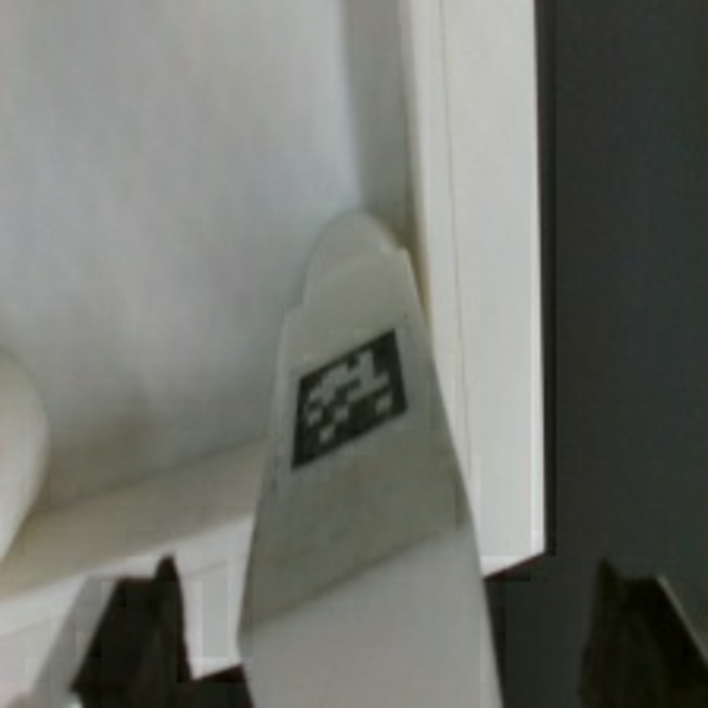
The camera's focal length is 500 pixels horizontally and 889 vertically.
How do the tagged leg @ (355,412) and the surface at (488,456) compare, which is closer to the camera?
The tagged leg @ (355,412)
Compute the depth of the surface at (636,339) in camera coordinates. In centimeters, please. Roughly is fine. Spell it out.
Seventeen centimetres
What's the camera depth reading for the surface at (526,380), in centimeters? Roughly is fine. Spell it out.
Fourteen centimetres
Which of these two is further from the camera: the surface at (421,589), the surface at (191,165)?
The surface at (191,165)
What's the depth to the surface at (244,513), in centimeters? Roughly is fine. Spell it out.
Fourteen centimetres
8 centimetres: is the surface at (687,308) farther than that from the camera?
Yes
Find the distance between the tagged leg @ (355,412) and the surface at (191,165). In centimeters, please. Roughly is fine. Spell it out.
Eight centimetres
